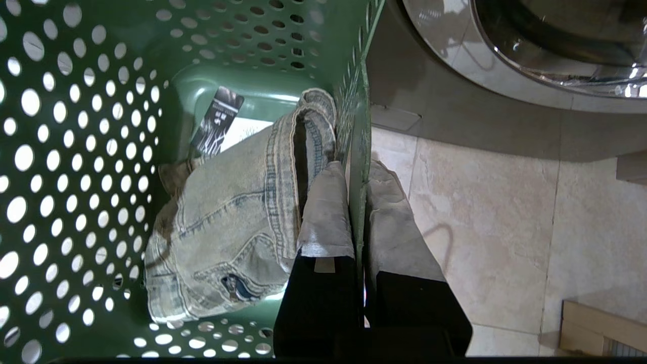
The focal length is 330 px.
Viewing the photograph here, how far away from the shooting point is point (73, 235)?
21.3 cm

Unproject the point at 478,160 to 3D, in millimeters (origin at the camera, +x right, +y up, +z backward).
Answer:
(362, 54, -759)

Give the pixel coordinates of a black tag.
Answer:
(217,126)

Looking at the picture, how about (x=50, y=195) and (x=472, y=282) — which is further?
(x=472, y=282)

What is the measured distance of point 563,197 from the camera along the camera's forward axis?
754 mm

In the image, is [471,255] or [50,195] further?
[471,255]

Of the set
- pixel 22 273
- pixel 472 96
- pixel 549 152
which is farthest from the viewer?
pixel 549 152

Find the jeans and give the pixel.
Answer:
[227,223]

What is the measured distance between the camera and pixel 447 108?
56.7 cm

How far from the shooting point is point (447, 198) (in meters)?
0.748

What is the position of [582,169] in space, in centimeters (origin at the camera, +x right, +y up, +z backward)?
(61.1, 3.4, -76.2)

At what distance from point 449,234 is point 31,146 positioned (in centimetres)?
73.0

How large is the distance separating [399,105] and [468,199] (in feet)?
1.016

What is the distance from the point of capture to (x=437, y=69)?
43.9 centimetres

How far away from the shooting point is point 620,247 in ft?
2.439

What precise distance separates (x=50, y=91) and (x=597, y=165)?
3.250 feet

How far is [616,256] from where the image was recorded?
0.741 meters

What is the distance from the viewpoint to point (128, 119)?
256 millimetres

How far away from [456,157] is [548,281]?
0.345 meters
